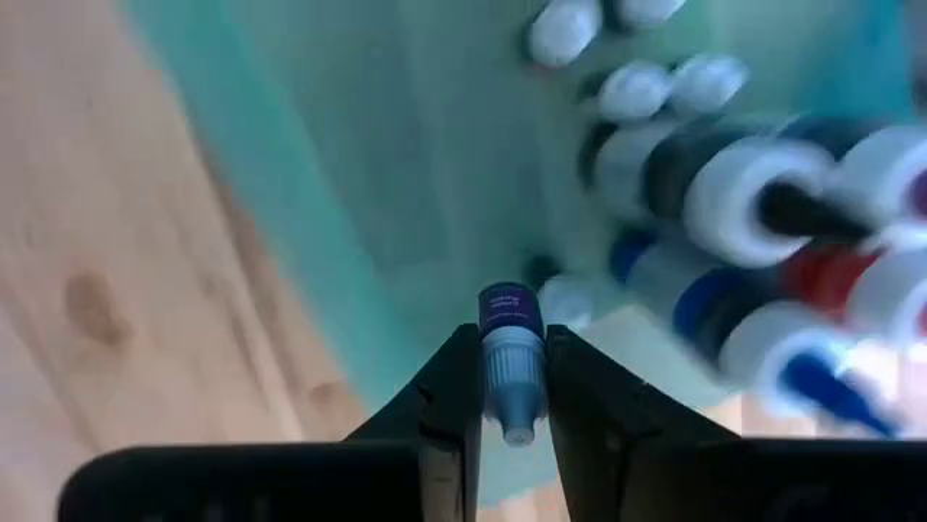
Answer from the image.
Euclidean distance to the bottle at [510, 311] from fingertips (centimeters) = 0.9
